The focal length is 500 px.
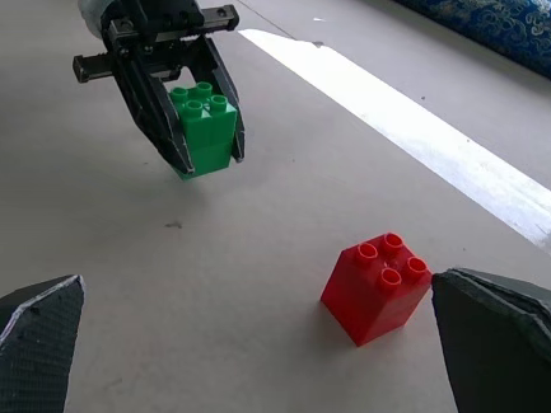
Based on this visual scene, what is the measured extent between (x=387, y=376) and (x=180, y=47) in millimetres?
209

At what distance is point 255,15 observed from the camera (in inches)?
19.44

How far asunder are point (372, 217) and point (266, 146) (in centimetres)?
8.4

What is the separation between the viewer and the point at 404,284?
22.2 centimetres

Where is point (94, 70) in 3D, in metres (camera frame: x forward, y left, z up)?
(0.278, 0.102, 0.077)

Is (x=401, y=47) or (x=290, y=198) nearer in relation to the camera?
(x=290, y=198)

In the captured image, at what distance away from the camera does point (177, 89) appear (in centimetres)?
27.4

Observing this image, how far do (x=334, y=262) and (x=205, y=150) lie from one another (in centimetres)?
9.2

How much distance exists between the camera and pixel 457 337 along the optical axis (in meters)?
0.093

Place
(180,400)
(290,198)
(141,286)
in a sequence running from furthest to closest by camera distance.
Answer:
(290,198) > (141,286) > (180,400)

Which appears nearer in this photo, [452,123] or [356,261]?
[356,261]

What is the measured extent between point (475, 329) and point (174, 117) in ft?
0.667

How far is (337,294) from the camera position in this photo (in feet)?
0.788

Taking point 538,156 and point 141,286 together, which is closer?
point 141,286

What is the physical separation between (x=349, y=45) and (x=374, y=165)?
0.605ft

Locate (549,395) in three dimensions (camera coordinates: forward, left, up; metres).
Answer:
(0.068, -0.036, -0.025)

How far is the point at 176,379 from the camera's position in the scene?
205 mm

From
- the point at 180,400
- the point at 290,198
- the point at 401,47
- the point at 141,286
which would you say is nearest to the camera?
the point at 180,400

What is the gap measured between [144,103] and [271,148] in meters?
0.103

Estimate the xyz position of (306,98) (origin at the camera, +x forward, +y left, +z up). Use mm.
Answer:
(396, -23, 83)

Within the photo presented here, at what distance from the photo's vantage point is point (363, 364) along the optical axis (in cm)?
23.0

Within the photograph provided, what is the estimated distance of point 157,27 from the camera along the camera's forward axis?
0.867 ft

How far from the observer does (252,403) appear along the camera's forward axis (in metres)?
0.205
